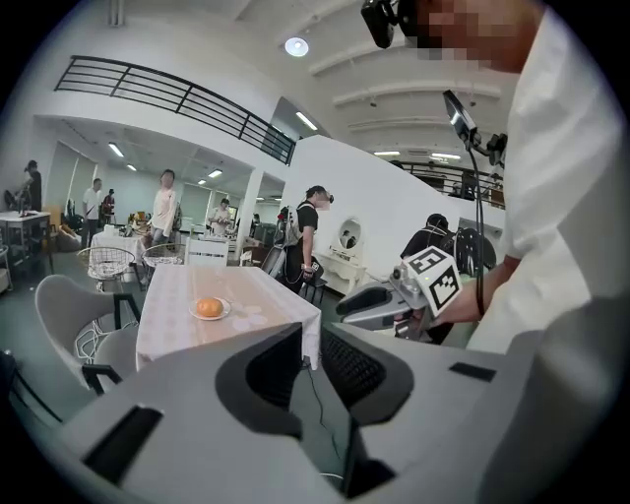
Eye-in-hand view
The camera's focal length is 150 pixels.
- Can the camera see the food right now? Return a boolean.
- True
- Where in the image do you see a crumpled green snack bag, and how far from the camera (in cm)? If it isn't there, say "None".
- None
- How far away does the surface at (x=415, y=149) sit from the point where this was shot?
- 466 cm.
